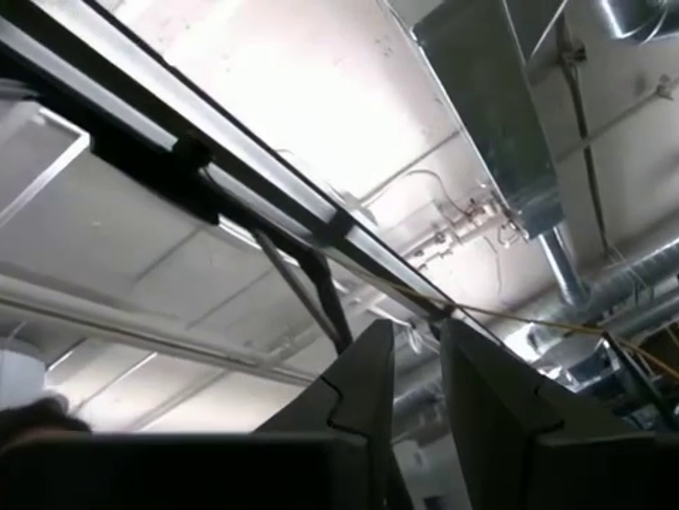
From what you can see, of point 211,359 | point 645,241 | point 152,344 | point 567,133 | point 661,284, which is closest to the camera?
point 567,133

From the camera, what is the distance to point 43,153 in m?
1.706

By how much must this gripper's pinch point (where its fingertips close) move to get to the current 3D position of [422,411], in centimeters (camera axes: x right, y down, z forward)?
(88.7, 168.3, 478.6)

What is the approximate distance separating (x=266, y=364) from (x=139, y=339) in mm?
1027

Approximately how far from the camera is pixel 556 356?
4466mm

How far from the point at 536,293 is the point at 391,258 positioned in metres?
2.432

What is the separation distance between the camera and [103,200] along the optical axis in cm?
216.2

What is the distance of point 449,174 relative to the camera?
2584 mm

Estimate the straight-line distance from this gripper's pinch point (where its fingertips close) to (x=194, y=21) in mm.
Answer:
1865

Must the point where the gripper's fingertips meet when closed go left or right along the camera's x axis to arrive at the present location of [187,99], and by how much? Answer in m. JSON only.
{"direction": "left", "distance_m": 0.379}

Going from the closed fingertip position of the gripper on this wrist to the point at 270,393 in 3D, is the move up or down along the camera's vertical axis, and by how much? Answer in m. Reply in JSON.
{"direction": "down", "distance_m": 1.147}

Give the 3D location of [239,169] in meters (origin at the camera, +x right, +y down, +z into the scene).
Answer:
(-0.298, -0.259, 1.414)

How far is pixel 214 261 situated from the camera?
104.96 inches

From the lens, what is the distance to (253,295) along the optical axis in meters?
2.994

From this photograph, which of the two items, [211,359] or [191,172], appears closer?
[191,172]

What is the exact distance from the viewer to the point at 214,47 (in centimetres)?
175.9

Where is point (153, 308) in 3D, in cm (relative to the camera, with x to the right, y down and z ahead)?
(-109.5, 31.5, 279.7)

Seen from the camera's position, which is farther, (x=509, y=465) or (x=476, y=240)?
(x=476, y=240)

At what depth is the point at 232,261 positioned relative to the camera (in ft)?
8.895

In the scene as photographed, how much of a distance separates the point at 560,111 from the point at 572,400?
2855 millimetres

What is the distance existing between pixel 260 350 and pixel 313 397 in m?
3.497

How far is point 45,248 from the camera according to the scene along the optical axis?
2.273 m

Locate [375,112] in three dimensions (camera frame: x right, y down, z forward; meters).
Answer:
(0.173, -0.667, 2.142)

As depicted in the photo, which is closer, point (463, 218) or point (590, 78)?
point (590, 78)

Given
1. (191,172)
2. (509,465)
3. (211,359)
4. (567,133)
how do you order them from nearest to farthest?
(509,465), (191,172), (567,133), (211,359)

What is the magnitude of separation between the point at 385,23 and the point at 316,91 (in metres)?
0.398

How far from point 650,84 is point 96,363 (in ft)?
12.382
